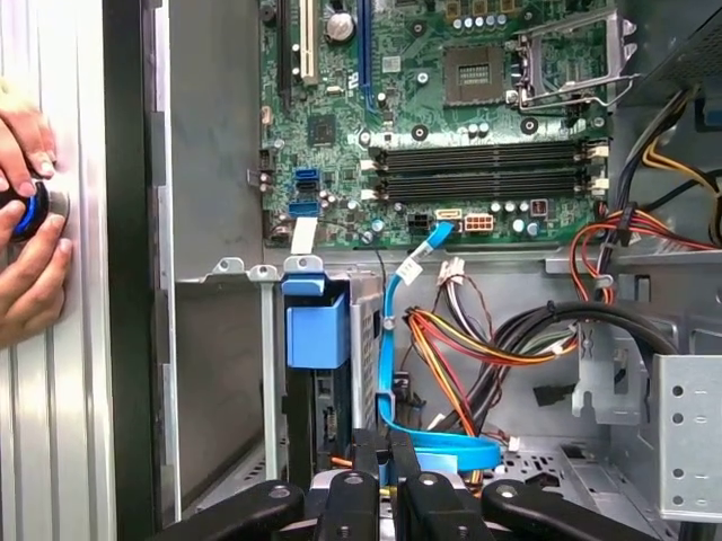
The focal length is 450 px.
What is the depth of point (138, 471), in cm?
18.8
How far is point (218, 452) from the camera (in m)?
0.262
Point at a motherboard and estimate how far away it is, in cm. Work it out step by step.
Location: (412, 113)
Edge pixels: (261, 124), (609, 124)
Span in the image = 609 − 261 = 348 px
Physical span ≈ 24.6 cm
Distance from the camera = focal length × physical span / span in the image = 450 × 24.6 / 348 = 31.8 cm
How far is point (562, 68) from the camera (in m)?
0.299
